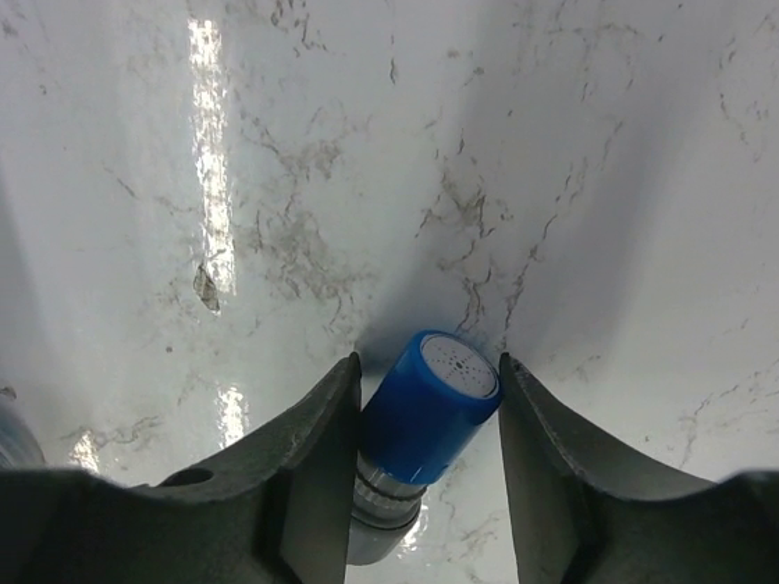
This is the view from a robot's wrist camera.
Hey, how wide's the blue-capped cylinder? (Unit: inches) 1 inch
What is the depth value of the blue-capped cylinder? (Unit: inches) 5 inches
